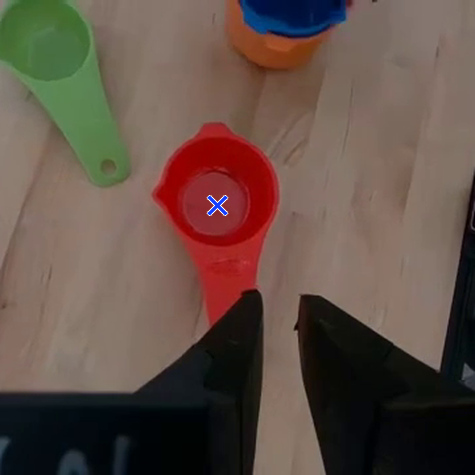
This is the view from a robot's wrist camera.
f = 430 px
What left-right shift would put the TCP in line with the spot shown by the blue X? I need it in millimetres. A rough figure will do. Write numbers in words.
Thirty-four millimetres left

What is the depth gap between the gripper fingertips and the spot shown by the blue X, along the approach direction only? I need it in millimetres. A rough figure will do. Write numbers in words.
Two hundred eight millimetres

